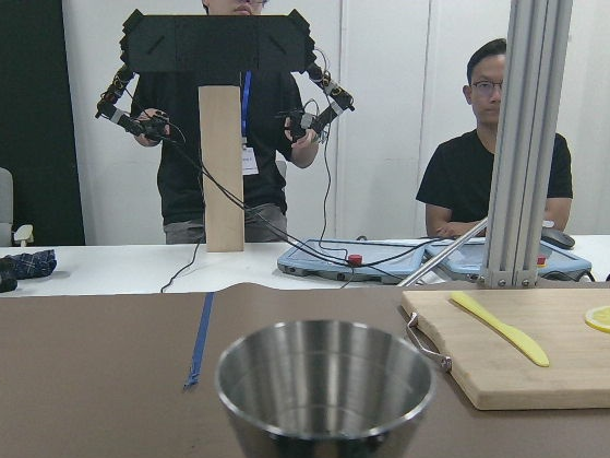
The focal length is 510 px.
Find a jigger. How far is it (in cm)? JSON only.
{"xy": [326, 398], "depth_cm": 17.2}
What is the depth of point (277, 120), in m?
1.605
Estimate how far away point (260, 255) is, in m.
1.250
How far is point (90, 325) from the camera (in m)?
0.572
